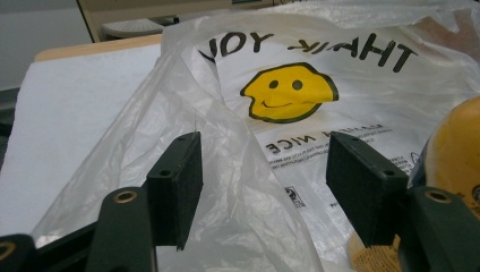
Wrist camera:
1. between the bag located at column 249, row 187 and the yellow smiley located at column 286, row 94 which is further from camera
The yellow smiley is further away.
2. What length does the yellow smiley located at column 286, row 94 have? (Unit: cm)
My estimate is 9 centimeters.
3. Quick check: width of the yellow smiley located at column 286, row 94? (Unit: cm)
I'd say 6 centimeters.
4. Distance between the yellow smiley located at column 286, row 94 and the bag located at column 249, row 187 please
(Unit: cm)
It comes to 12 centimeters.
